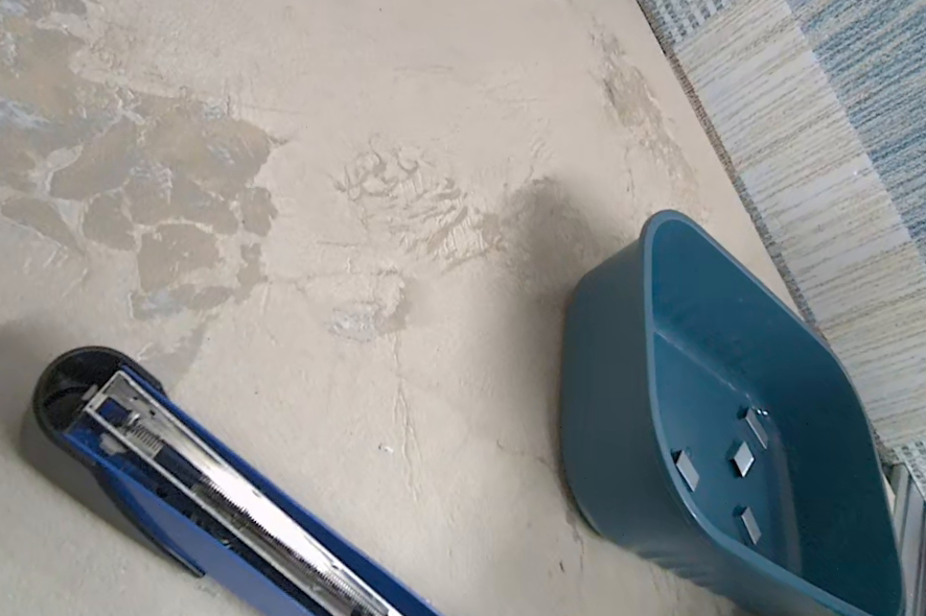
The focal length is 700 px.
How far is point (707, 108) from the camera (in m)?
0.703
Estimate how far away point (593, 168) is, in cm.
46.6
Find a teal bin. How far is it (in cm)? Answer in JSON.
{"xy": [715, 434], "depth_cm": 44.4}
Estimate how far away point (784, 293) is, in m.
0.641
